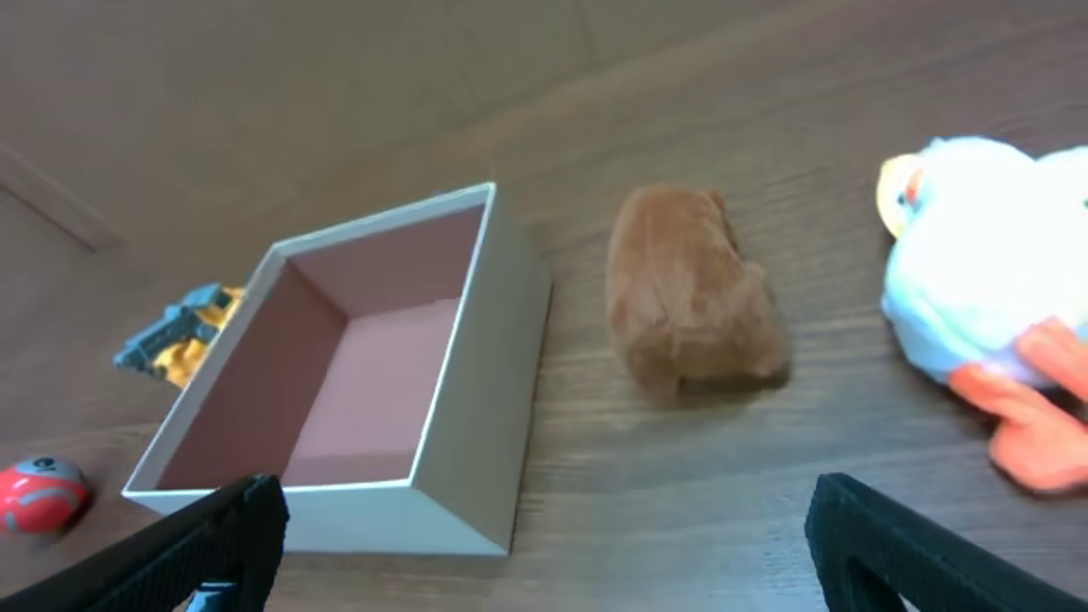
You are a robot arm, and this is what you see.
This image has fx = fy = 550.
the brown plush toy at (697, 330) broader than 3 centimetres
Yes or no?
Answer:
Yes
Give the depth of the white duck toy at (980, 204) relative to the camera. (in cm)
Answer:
It's about 22.2 centimetres away.
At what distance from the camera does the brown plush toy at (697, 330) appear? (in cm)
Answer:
It's about 24.9 centimetres away.
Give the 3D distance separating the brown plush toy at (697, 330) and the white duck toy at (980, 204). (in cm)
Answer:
Estimated: 12.3 centimetres.
